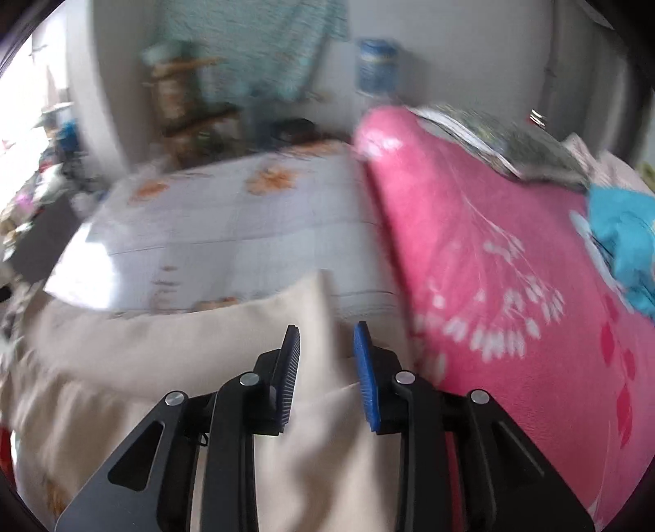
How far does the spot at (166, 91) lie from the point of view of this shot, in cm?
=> ~108 cm
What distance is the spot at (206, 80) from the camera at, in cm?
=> ~125 cm
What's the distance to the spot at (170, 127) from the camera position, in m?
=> ~0.96 m
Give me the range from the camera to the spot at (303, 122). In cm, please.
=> ~138 cm
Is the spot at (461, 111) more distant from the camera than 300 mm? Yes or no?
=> Yes
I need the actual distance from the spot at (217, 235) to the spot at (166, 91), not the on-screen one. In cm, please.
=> ~161 cm
